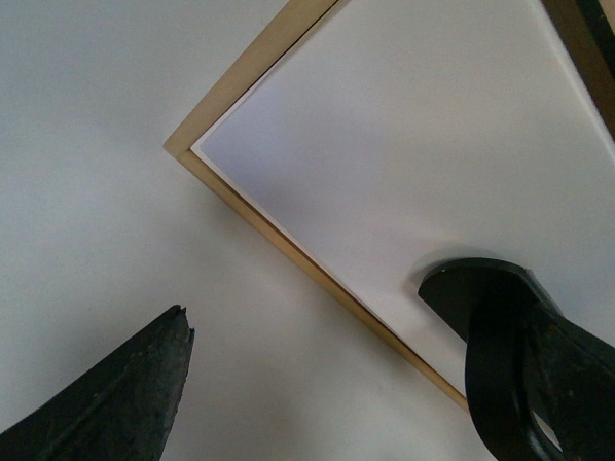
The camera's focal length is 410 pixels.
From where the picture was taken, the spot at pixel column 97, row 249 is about 7.7 inches away.
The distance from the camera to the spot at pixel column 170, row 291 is 8.3 inches.
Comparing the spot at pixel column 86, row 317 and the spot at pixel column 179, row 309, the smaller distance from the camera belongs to the spot at pixel column 179, row 309.
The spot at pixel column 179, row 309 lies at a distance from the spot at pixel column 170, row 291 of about 4.9 inches.
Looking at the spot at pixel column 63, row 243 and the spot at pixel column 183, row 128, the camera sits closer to the spot at pixel column 63, row 243.
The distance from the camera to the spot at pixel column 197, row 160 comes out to 9.3 inches.
